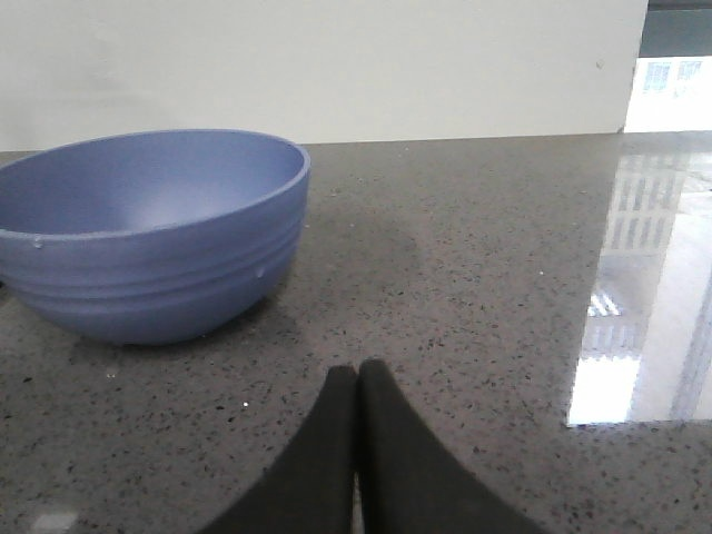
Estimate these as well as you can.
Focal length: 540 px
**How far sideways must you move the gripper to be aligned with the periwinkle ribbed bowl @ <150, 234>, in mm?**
Left: 72 mm.

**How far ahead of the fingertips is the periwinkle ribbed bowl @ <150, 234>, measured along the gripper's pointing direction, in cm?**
8.2 cm.

